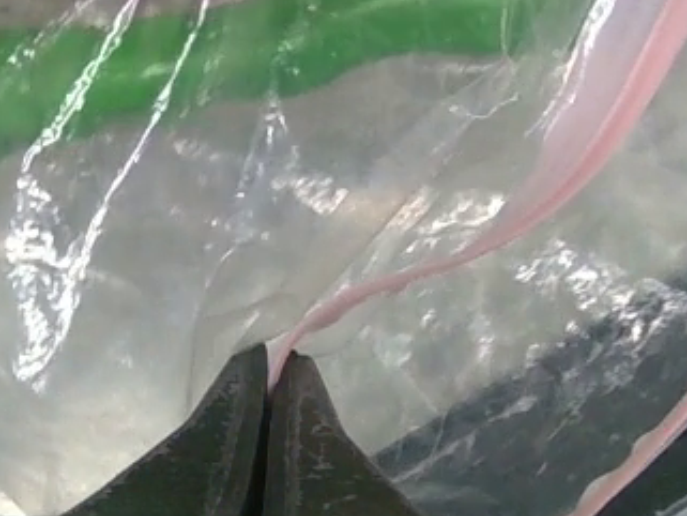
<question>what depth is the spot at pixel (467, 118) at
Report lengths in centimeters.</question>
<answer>25.0 cm</answer>
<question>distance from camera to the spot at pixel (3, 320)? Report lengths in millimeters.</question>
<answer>227 mm</answer>
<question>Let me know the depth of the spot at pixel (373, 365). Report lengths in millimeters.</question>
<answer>265 mm</answer>
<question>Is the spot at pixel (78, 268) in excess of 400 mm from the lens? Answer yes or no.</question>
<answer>no</answer>
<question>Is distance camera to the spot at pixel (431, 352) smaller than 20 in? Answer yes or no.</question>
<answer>yes</answer>
